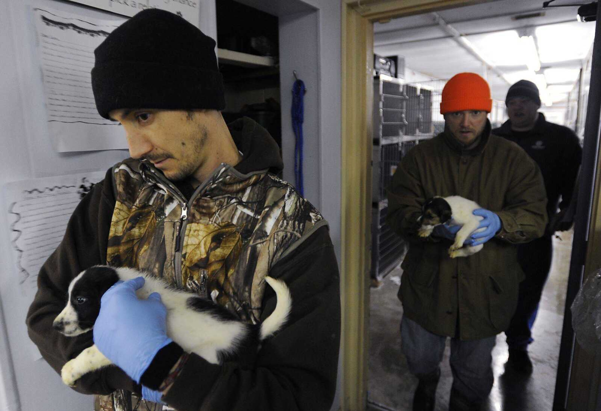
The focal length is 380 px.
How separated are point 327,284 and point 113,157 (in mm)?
733

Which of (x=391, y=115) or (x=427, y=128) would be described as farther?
(x=427, y=128)

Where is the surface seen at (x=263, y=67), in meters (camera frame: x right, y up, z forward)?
(-0.21, 0.76, 2.10)

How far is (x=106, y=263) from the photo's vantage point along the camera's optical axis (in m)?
0.88

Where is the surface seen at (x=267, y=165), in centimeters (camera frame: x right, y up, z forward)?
(-8, 9, 89)

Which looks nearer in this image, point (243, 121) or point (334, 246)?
point (243, 121)

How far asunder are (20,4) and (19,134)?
291mm

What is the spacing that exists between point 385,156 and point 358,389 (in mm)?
2430

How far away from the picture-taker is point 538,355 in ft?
8.91

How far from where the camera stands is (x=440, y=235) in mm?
1776

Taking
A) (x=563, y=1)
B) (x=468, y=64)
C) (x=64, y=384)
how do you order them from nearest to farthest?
(x=64, y=384) → (x=563, y=1) → (x=468, y=64)

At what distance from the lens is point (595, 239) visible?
1.48 m

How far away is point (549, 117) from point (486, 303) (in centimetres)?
1789

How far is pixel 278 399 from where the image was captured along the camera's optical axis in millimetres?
661

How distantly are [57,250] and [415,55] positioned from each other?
6.39m

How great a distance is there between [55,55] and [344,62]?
1.21m

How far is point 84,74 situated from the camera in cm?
100

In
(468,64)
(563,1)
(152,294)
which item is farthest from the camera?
(468,64)

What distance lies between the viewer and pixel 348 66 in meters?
1.80

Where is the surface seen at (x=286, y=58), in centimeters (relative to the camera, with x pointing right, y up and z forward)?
(-7, 69, 180)

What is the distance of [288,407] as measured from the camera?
67 centimetres

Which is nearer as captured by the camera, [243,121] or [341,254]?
[243,121]

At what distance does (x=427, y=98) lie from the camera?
4500 millimetres
